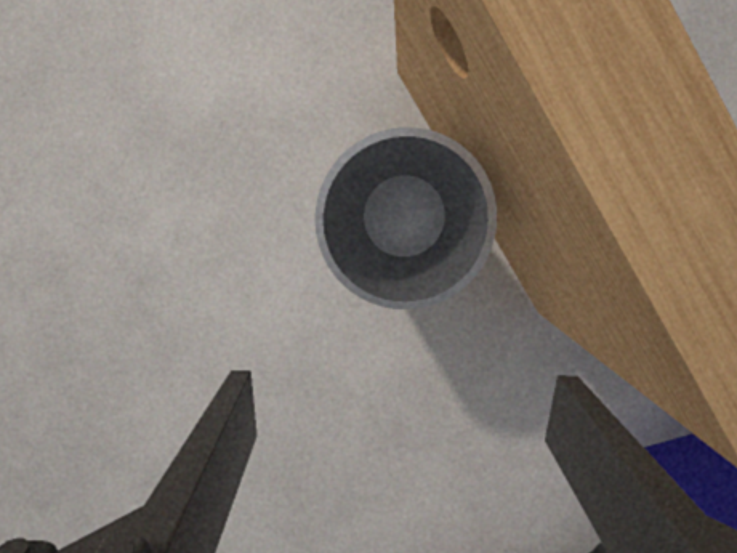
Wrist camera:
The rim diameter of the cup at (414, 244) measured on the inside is 64 millimetres.
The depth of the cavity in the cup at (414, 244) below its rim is 98 millimetres.
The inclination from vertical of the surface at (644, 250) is 90 deg.
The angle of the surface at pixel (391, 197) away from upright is 90 deg.
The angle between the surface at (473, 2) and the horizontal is 89 deg.
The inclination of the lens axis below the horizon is 79 deg.
